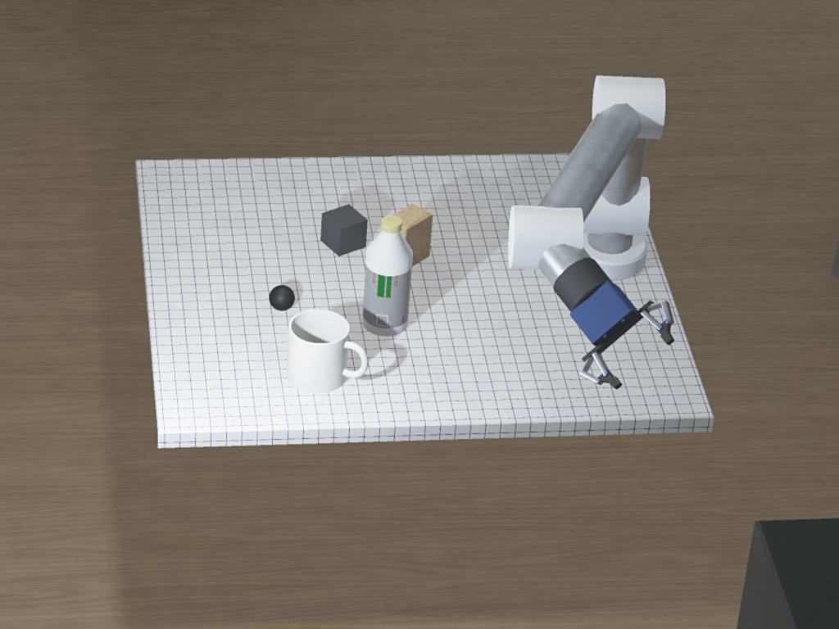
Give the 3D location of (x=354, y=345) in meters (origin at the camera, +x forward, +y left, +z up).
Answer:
(4.119, 0.095, -0.045)

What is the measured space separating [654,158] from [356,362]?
2.203 metres

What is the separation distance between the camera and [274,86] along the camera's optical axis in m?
6.438

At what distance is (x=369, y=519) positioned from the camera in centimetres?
521.1

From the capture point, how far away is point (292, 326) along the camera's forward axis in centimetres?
414.5

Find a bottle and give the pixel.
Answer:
[387,281]

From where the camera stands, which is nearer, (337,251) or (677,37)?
(337,251)

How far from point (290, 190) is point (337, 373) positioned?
0.533 m

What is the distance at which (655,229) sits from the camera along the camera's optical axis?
238.43 inches

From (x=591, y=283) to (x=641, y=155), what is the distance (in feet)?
1.233

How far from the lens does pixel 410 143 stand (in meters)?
6.275

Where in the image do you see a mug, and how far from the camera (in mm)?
(320,351), 4103 mm

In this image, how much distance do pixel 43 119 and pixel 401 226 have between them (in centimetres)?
207.5

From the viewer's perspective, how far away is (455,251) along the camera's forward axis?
175.99 inches

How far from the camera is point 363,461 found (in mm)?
5349

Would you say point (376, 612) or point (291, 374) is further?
point (376, 612)

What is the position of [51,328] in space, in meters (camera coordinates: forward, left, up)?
(5.632, 0.731, -0.027)

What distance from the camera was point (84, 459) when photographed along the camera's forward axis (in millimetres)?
5301
